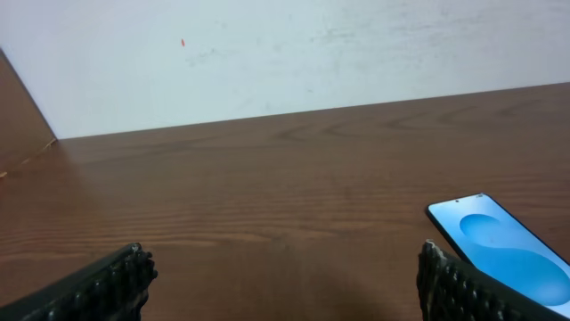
The phone at 490,239: how far in front of the fingers, along the direction the hand points?
Answer: About 144 mm, forward only.
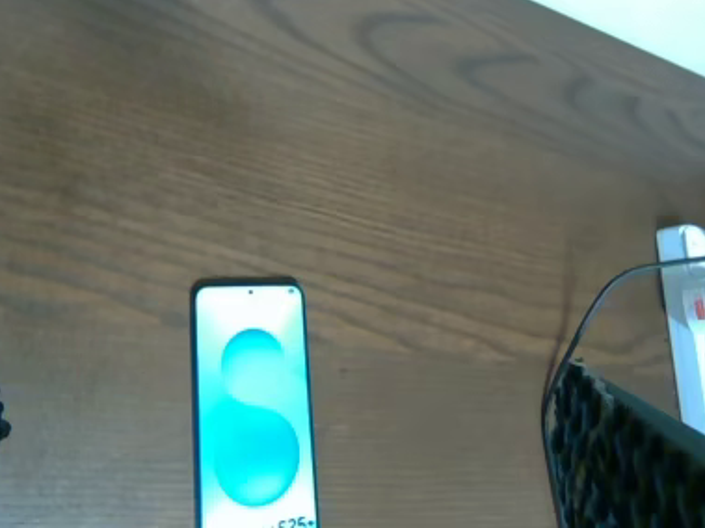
The phone at 250,359: how far in front of the fingers, along the direction the hand points?
Answer: About 216 mm, forward only.
